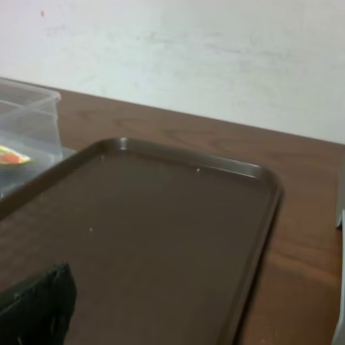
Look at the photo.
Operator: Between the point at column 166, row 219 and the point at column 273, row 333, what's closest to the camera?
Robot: The point at column 273, row 333, I think.
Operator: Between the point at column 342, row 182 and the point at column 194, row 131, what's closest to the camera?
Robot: The point at column 342, row 182, I think.
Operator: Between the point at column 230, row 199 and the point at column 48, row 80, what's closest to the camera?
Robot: The point at column 230, row 199, I think.
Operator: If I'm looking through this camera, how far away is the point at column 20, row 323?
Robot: 8.5 centimeters from the camera.
